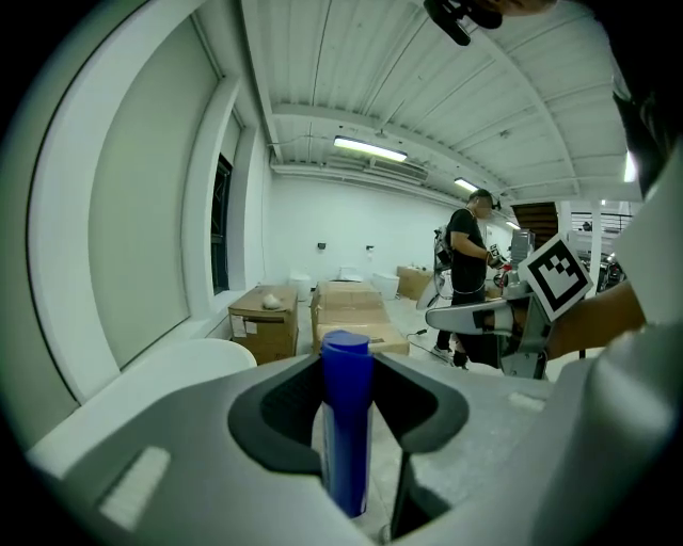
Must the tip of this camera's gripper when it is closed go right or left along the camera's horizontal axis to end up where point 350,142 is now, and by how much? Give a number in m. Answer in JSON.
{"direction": "right", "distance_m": 0.083}

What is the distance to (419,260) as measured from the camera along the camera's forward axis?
3.861m

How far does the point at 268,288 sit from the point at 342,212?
2.350 m

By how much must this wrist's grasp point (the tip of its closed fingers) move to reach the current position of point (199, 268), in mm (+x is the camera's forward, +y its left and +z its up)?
(827, 1055, 103)

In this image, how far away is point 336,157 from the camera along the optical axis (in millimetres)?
2675

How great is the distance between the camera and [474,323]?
0.474 feet

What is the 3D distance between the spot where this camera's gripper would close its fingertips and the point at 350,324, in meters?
1.047

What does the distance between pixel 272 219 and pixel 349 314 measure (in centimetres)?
266.7

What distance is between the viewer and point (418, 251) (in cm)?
381.1

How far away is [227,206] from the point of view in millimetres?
1575

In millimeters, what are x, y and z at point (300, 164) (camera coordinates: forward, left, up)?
(2678, 830, 2111)

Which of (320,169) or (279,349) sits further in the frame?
(320,169)

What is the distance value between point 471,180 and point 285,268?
451.4 centimetres

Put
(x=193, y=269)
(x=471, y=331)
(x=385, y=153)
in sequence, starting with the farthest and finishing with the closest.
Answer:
1. (x=385, y=153)
2. (x=193, y=269)
3. (x=471, y=331)

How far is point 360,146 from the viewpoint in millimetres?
1937

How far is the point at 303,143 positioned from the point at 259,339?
3.017 m

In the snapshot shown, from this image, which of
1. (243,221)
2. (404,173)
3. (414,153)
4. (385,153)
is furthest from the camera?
(404,173)

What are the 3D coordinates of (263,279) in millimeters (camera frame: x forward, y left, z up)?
(2483, 1325, -82)

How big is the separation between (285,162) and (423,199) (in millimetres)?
3318

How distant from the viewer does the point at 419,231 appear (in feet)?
12.262

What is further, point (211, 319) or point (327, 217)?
point (327, 217)

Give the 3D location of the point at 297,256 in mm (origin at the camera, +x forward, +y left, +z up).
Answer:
(3188, 947, 376)

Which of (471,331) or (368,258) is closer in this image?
(471,331)

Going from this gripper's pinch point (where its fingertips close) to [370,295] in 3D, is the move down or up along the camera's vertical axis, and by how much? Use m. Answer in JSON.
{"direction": "down", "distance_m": 0.118}

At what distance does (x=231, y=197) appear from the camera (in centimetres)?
156.8

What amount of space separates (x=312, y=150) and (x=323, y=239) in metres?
1.740

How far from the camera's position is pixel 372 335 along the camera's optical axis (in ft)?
3.205
